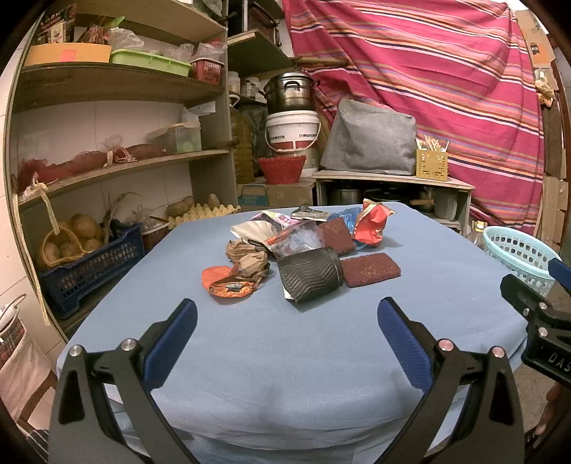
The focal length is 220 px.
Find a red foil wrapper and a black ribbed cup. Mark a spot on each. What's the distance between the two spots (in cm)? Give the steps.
Red foil wrapper: pixel (373, 223), depth: about 36.6 cm
Black ribbed cup: pixel (309, 278), depth: about 25.3 cm
Difference in the image plane: about 14.5 cm
Depth difference = 36.6 - 25.3 = 11.3 cm
Total distance = sqrt(difference in the image plane^2 + depth difference^2) = sqrt(14.5^2 + 11.3^2) = 18.4 cm
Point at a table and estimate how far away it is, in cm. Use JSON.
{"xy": [321, 357], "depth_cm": 18.4}
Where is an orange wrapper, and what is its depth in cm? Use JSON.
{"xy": [228, 282], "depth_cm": 29.5}
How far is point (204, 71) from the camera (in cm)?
65.0
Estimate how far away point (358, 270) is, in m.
0.30
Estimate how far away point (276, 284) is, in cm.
30.9
